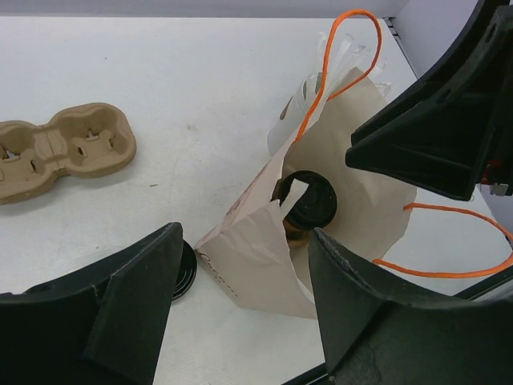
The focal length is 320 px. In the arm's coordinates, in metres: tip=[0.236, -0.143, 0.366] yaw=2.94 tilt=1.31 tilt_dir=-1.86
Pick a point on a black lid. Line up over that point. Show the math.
Black lid: pixel (186, 277)
Where the gripper would land: (178, 299)
Error right in the image: about 0.006 m
Error up in the image: about 0.027 m
Image right, in the arm's axes = (cos(yaw), sin(yaw)) = (cos(2.94), sin(2.94)) = (-0.980, 0.200)
Image up, in the arm's axes = (-sin(yaw), cos(yaw)) = (-0.200, -0.980)
Move = error right * image right + error up * image up = 0.006 * (-0.980, 0.200) + 0.027 * (-0.200, -0.980) = (-0.011, -0.025) m
Goal = tip + move = (0.236, -0.143) + (-0.011, -0.025) = (0.225, -0.168) m
Length of the move = sqrt((-0.011)^2 + (-0.025)^2) = 0.027 m
Lined up before moving (within 0.02 m)? 0.027 >= 0.02, so no
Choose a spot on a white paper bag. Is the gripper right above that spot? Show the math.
White paper bag: pixel (246, 254)
Where the gripper would land: (178, 299)
Error right in the image: about 0.049 m
Error up in the image: about 0.029 m
Image right, in the arm's axes = (cos(yaw), sin(yaw)) = (cos(2.94), sin(2.94)) = (-0.980, 0.200)
Image up, in the arm's axes = (-sin(yaw), cos(yaw)) = (-0.200, -0.980)
Move = error right * image right + error up * image up = 0.049 * (-0.980, 0.200) + 0.029 * (-0.200, -0.980) = (-0.054, -0.019) m
Goal = tip + move = (0.236, -0.143) + (-0.054, -0.019) = (0.182, -0.162) m
Length of the move = sqrt((-0.054)^2 + (-0.019)^2) = 0.057 m
Lined up (within 0.02 m)? 0.057 >= 0.02, so no
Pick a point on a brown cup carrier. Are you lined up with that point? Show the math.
Brown cup carrier: pixel (88, 140)
Where the gripper would land: (178, 299)
Error right in the image: about -0.161 m
Error up in the image: about 0.222 m
Image right, in the arm's axes = (cos(yaw), sin(yaw)) = (cos(2.94), sin(2.94)) = (-0.980, 0.200)
Image up, in the arm's axes = (-sin(yaw), cos(yaw)) = (-0.200, -0.980)
Move = error right * image right + error up * image up = -0.161 * (-0.980, 0.200) + 0.222 * (-0.200, -0.980) = (0.113, -0.250) m
Goal = tip + move = (0.236, -0.143) + (0.113, -0.250) = (0.349, -0.393) m
Length of the move = sqrt(0.113^2 + (-0.250)^2) = 0.274 m
Lined up (within 0.02 m)? 0.274 >= 0.02, so no
